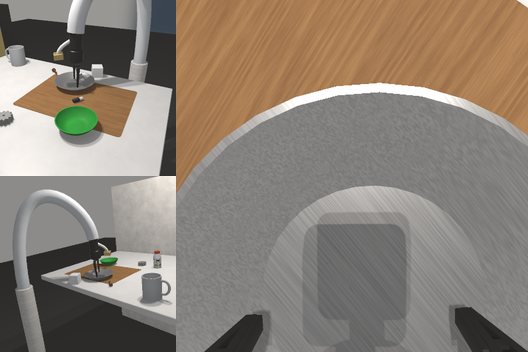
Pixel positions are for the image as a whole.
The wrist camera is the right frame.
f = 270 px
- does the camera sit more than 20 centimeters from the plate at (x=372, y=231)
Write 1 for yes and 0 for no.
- 0
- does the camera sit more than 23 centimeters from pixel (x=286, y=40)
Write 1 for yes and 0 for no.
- 0
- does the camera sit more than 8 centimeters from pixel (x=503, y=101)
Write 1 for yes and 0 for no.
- 1
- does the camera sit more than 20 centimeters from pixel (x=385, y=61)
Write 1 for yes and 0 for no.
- 0
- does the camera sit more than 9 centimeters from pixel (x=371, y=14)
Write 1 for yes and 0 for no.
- 1
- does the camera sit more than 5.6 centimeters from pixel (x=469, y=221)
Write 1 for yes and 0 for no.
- 1
